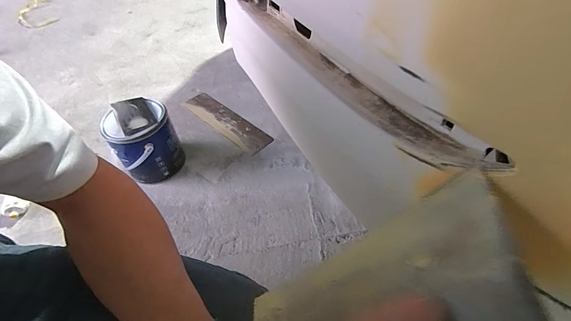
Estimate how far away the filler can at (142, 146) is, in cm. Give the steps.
Endpoints: (127, 99), (169, 178)
Physical size ~ 23.0 cm
Size in the image = sqrt((169 - 127)**2 + (178 - 99)**2) = 89 px
Focal length ~ 310 px
Distance from the camera = focal length * physical size / size in the image = 310 * 23.0 / 89 = 80.1 cm
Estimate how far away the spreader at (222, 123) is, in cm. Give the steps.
Endpoints: (190, 98), (264, 148)
Physical size ~ 27.9 cm
Size in the image = sqrt((264 - 190)**2 + (148 - 98)**2) = 89 px
Distance from the camera = focal length * physical size / size in the image = 310 * 27.9 / 89 = 97.2 cm
